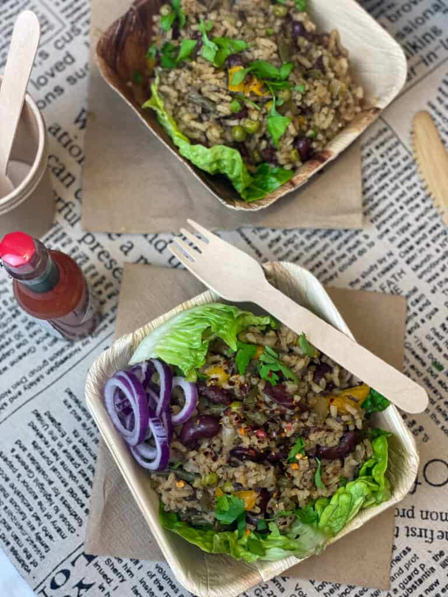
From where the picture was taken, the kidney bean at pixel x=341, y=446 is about fifty-one centimetres away.
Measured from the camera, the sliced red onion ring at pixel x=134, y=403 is fifty centimetres away.
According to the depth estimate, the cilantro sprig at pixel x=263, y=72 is fifty-five centimetres from the camera.
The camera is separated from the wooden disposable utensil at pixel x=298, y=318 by fifty-two centimetres.
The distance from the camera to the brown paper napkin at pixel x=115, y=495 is fifty-six centimetres.
